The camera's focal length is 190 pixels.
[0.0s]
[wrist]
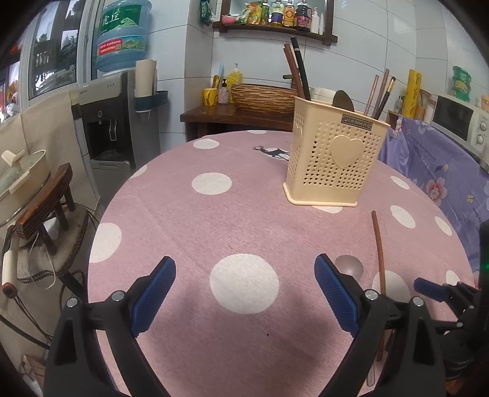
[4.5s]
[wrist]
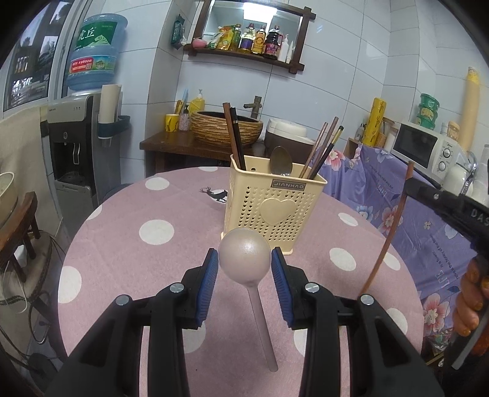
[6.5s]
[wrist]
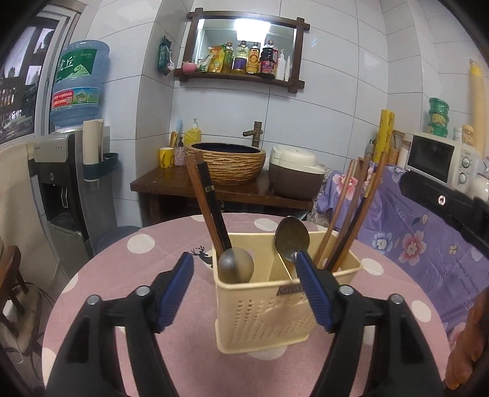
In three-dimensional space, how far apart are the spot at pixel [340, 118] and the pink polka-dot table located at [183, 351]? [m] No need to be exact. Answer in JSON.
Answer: {"result_m": 1.34}
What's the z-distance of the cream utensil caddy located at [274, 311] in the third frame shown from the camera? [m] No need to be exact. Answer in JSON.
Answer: {"result_m": 0.15}
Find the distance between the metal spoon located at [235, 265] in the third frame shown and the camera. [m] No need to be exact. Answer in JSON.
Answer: {"result_m": 0.15}
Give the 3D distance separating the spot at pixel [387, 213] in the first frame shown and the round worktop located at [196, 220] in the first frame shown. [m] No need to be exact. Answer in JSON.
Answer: {"result_m": 0.34}
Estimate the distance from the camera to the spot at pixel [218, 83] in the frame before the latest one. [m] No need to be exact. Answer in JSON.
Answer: {"result_m": 1.03}
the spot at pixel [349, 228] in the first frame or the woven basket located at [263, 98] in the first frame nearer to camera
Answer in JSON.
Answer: {"result": "spot at pixel [349, 228] in the first frame"}
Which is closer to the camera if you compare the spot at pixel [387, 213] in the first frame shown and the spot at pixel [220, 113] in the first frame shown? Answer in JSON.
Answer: {"result": "spot at pixel [387, 213] in the first frame shown"}
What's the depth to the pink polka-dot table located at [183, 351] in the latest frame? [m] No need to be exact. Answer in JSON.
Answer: {"result_m": 0.18}
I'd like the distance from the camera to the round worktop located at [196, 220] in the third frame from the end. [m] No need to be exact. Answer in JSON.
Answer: {"result_m": 0.24}
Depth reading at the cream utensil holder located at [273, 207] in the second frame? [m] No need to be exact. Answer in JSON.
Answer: {"result_m": 0.27}
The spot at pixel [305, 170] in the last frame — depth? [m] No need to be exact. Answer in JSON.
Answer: {"result_m": 0.67}
